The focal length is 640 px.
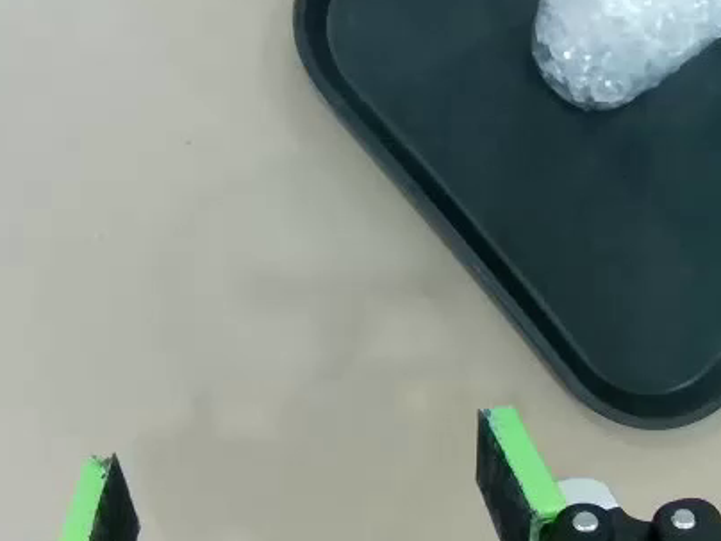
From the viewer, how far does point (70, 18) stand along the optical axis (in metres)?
0.286

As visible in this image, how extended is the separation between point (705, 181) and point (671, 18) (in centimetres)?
13.6

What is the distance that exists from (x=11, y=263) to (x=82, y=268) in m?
0.039

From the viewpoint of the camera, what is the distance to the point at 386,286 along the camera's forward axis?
271 millimetres

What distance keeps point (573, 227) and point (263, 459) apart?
0.168 metres

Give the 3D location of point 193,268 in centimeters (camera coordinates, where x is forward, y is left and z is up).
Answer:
(27.6, 7.3, 0.1)

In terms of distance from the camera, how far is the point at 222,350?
27.1 centimetres

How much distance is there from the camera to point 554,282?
26.8cm

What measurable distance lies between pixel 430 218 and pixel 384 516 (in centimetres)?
12.8

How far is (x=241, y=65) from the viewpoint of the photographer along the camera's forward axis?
284 mm

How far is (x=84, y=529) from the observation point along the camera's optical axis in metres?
0.105

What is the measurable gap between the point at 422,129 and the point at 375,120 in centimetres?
2.1

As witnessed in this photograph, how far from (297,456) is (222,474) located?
0.112ft

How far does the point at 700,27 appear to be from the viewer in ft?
0.536

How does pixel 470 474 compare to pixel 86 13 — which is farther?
pixel 86 13

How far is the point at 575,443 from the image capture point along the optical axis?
26.1 centimetres

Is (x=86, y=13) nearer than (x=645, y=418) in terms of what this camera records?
No

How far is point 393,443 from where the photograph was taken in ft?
0.868

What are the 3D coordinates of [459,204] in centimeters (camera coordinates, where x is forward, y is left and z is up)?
(27.2, -4.3, 2.8)

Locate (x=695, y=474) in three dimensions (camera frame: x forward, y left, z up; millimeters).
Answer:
(259, -156, -92)
